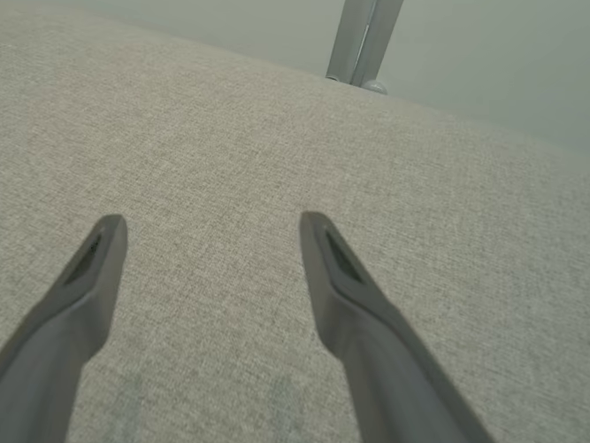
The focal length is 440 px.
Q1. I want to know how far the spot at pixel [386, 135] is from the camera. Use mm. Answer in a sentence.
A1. In camera coordinates, the spot at pixel [386, 135] has a depth of 280mm.

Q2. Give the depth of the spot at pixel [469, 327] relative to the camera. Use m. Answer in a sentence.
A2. The distance between the lens and the spot at pixel [469, 327] is 0.184m.

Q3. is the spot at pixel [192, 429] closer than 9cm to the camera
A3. No

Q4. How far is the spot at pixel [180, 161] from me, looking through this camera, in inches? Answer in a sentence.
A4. From where the picture was taken, the spot at pixel [180, 161] is about 8.5in away.

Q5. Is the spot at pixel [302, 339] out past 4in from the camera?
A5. Yes

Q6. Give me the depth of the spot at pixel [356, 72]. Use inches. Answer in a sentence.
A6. The spot at pixel [356, 72] sits 24.4in from the camera.

